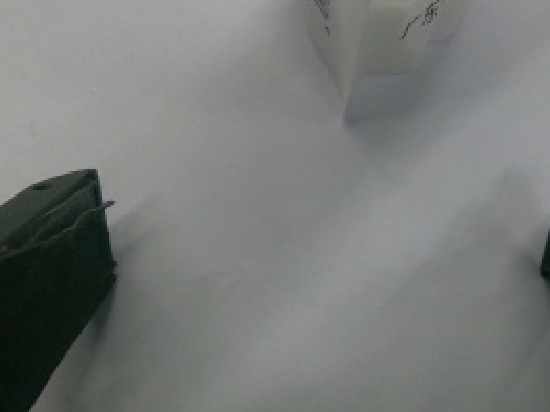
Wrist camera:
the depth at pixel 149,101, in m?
Pixel 149,101 is at a depth of 0.11 meters.
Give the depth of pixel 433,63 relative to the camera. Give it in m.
Pixel 433,63 is at a depth of 0.11 meters.
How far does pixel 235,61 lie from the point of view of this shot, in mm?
Relative to the camera, pixel 235,61 sits at a depth of 115 millimeters.
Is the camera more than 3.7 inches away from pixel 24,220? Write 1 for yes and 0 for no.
0
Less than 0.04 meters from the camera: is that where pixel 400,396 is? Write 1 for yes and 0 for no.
0
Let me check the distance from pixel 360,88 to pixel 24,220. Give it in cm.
Measured in 3D, the distance from pixel 360,88 to pixel 24,220 is 8 centimeters.
